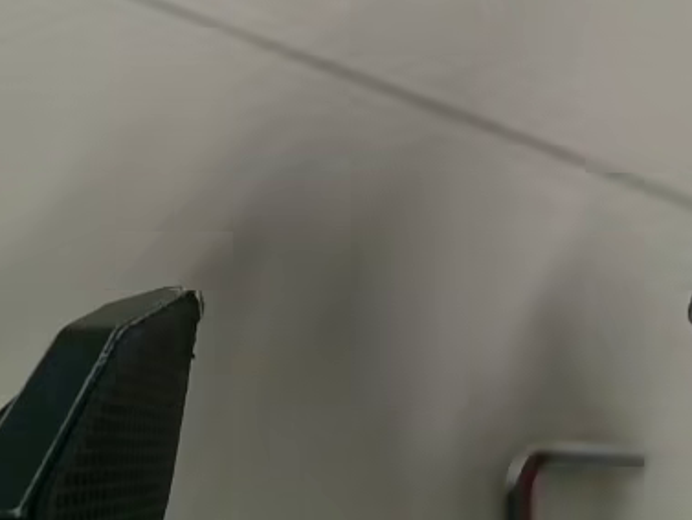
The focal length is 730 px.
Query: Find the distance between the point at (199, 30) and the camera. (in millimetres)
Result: I'd estimate 194 mm.
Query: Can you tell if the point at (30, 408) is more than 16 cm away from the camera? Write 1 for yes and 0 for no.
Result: 0
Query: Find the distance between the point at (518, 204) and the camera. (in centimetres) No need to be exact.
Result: The point at (518, 204) sits about 17 cm away.
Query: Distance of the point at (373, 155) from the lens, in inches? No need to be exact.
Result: About 7 in.
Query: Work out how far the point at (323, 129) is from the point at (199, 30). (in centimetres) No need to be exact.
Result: 5 cm or so.
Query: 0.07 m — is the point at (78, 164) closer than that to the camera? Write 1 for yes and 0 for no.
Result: 0
